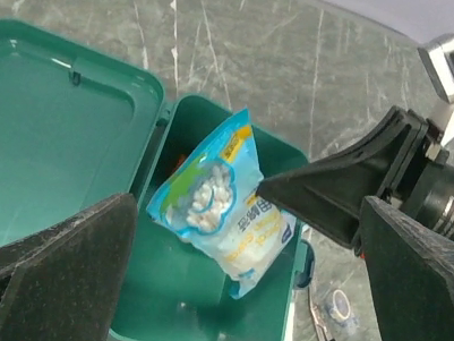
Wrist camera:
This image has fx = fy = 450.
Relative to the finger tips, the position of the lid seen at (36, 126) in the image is higher.
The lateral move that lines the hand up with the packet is 4 cm left.
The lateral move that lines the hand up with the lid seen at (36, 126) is 19 cm left.
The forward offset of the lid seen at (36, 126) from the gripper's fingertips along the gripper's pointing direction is 17 cm.
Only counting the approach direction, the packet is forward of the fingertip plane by 8 cm.
